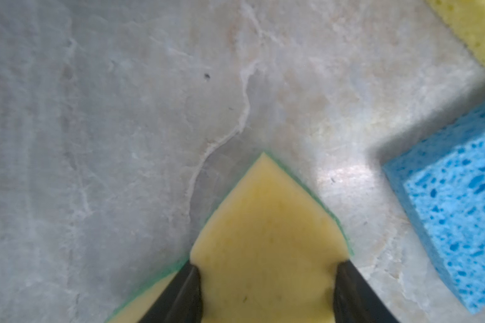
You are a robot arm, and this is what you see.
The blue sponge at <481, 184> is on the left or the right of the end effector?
Right.
